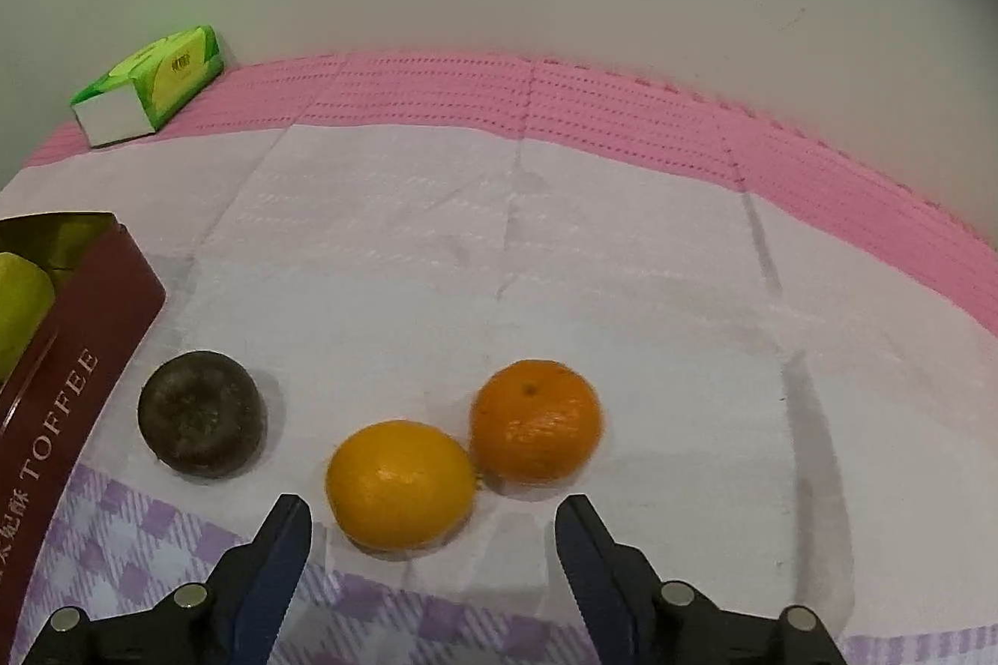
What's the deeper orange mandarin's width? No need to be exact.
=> Around 39mm, I'd say.
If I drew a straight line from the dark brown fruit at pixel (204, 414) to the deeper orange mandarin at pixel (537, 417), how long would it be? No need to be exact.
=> I'd say 101mm.
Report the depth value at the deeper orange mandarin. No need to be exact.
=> I'd say 122mm.
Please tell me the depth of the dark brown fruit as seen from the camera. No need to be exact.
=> Approximately 134mm.
